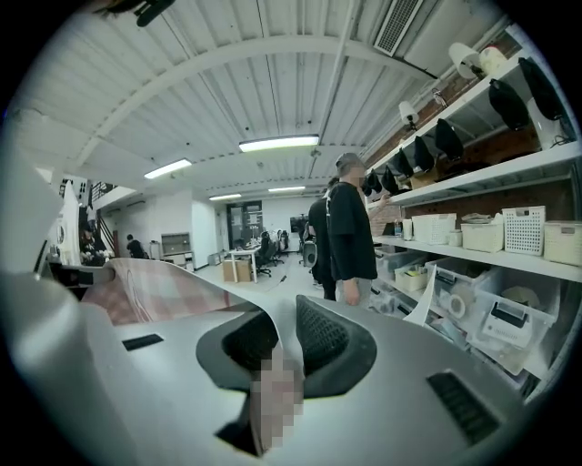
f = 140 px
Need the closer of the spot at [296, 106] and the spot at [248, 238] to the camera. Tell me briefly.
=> Going with the spot at [296, 106].
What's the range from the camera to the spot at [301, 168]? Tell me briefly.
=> It's 3.6 m away.
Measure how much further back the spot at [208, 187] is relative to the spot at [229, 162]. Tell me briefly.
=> The spot at [208, 187] sits 1.4 m further back.
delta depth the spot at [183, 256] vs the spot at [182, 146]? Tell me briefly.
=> Close to 1.7 m.
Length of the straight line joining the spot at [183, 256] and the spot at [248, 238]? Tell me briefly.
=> Close to 2.2 m.
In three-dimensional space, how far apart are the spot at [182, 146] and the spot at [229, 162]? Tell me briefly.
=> My estimate is 1.1 m.
